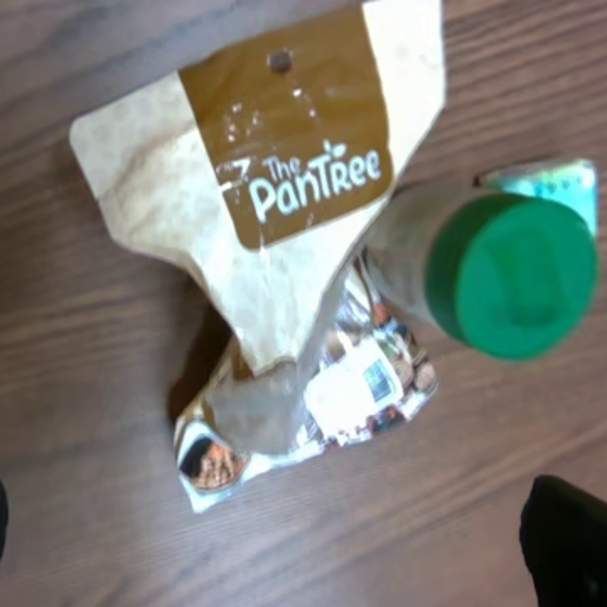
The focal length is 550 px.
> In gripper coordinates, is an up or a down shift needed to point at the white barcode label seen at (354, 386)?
down
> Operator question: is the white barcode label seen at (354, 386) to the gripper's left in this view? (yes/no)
No.
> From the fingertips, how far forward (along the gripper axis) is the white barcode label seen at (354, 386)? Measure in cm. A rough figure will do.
16
